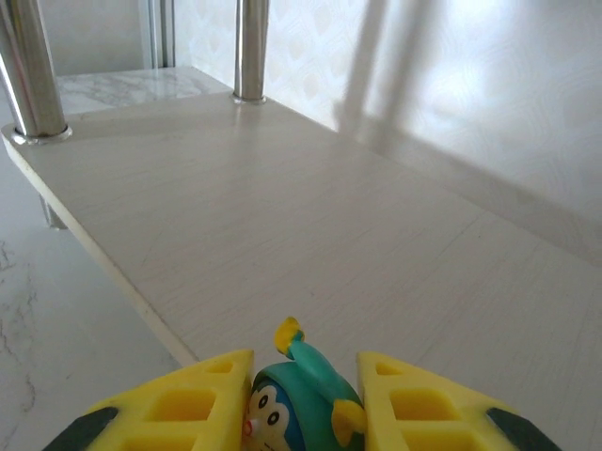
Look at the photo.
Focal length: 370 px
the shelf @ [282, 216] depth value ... 19.4 cm.
